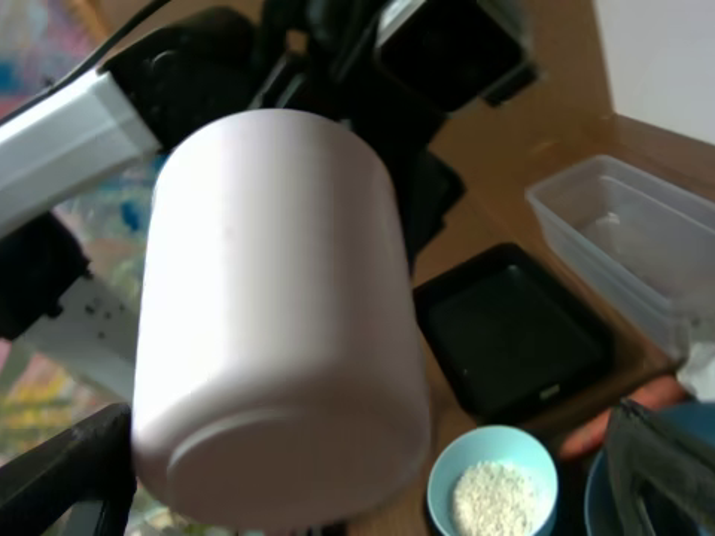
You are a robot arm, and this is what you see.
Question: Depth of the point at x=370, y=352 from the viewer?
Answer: approx. 9 cm

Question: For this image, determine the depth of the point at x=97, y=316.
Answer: approx. 41 cm

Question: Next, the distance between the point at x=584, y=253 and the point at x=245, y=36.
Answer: approx. 48 cm

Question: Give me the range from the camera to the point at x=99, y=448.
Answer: approx. 8 cm

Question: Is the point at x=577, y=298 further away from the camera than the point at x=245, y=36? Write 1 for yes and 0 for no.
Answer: 1

